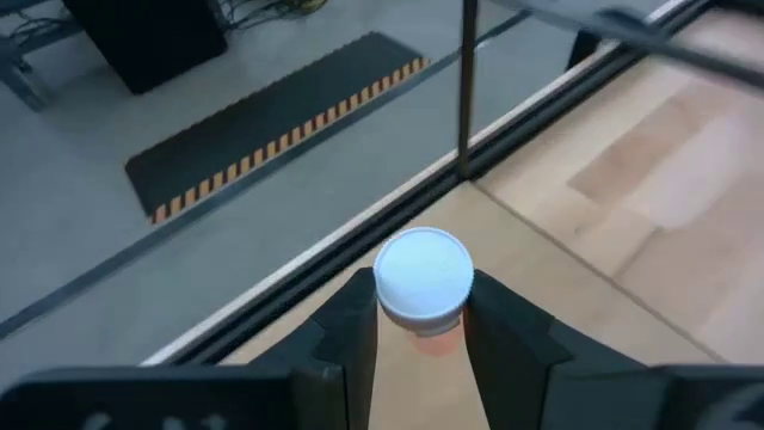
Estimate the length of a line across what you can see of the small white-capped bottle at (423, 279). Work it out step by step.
Physical span ≈ 2.4 cm
Edge pixels: (375, 261), (466, 296)
Apparent span = √((466 - 375)² + (296 - 261)²) = 97 px
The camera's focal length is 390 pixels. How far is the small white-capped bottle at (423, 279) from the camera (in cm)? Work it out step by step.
Distance = focal length · physical span / apparent span = 390 · 2.4 / 97 = 9.6 cm
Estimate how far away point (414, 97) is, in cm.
164.0
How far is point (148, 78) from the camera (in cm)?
195.5
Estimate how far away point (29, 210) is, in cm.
153.9
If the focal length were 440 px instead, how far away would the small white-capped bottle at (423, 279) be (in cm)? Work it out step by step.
Distance = focal length · physical span / apparent span = 440 · 2.4 / 97 = 10.9 cm
